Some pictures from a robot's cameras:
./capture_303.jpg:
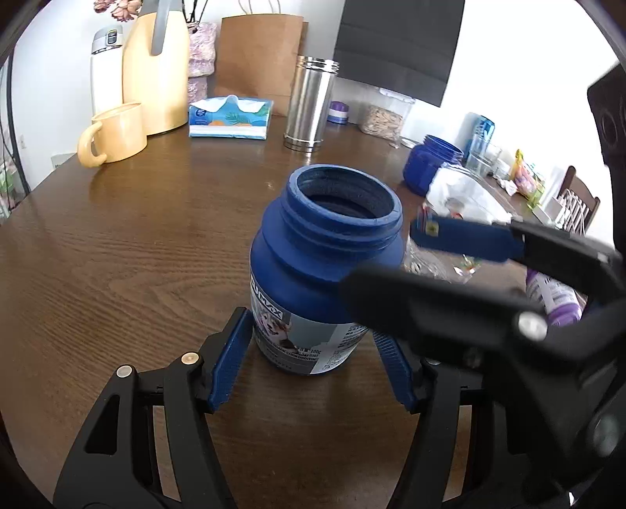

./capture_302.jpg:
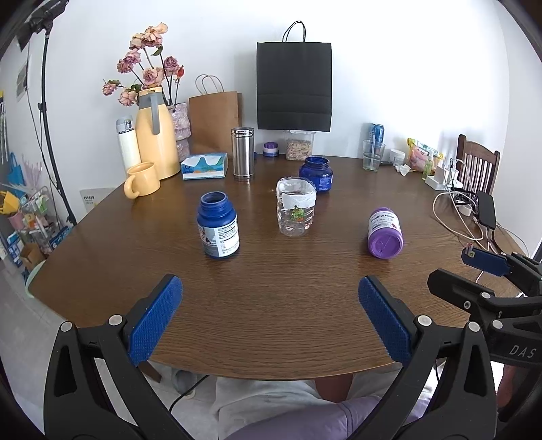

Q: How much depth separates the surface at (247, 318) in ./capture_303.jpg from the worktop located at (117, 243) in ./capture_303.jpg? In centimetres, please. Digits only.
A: 5.1
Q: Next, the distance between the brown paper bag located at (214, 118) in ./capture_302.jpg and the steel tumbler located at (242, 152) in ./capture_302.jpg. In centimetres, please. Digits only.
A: 28.1
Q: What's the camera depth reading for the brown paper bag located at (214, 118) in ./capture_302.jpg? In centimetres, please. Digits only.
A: 70.4
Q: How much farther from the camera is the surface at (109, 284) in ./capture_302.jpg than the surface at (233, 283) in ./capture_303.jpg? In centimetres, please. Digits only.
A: 10.0
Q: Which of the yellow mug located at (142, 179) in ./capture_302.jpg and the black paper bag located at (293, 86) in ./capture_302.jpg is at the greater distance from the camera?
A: black paper bag
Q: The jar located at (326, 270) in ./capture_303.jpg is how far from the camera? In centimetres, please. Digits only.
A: 7.1
